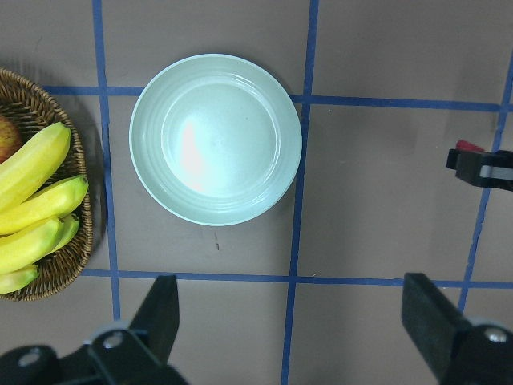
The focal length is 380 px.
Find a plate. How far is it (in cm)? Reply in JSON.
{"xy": [216, 128], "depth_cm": 44.4}
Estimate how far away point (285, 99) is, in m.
0.420
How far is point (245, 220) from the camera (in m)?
0.452
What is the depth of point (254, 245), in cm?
49.1
